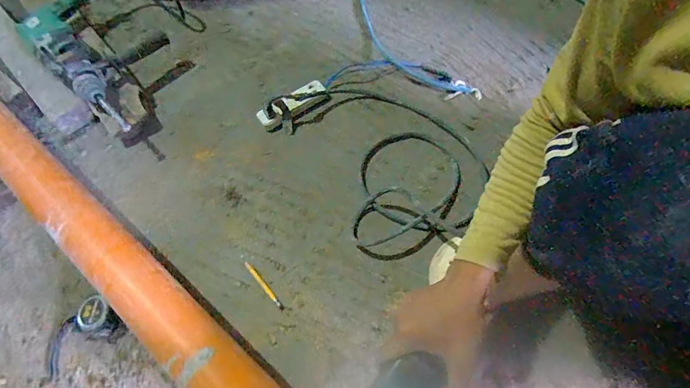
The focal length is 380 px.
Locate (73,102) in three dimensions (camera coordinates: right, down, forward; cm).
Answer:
(-54.4, -18.3, 76.1)

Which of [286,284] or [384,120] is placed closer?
[286,284]

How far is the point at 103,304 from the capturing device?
53.9cm

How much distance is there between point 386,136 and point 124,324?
53.7 centimetres

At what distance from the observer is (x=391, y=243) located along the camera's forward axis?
0.61 metres

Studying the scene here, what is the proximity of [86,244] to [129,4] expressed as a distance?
0.78 m

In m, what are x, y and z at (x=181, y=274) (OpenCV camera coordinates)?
(-0.243, 0.119, 0.564)

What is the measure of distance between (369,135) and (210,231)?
34.7 centimetres

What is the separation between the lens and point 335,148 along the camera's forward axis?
738 mm

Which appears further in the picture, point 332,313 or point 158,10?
point 158,10

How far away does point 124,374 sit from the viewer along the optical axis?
20.58 inches

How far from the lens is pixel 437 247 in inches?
23.53

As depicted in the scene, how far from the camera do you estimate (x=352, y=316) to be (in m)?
0.56

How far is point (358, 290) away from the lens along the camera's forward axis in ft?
1.89

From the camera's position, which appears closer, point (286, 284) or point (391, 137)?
point (286, 284)

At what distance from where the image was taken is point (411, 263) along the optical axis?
0.59 m

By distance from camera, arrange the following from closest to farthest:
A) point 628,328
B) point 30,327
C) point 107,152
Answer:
point 628,328 → point 30,327 → point 107,152

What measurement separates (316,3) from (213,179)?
47.9 centimetres

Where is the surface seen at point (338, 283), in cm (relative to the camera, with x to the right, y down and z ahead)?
(-1.0, 13.8, 58.5)

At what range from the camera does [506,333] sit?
0.52 meters

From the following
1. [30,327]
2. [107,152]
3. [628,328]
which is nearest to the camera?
[628,328]

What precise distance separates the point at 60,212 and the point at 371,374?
503 mm

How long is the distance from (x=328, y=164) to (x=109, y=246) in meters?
0.38
